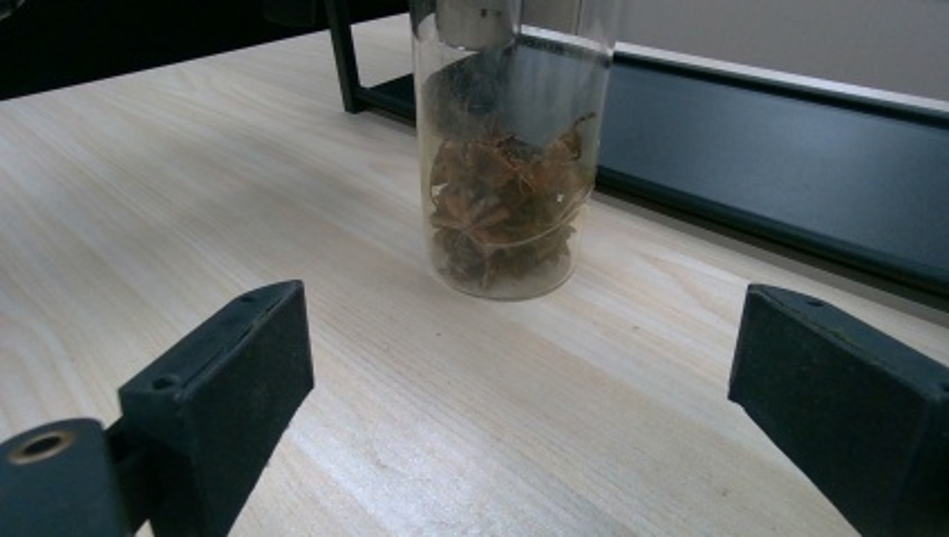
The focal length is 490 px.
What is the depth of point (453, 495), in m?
0.130
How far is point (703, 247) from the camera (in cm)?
21.7
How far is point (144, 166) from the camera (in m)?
0.275
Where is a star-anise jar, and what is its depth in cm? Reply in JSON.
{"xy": [511, 54], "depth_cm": 14.3}
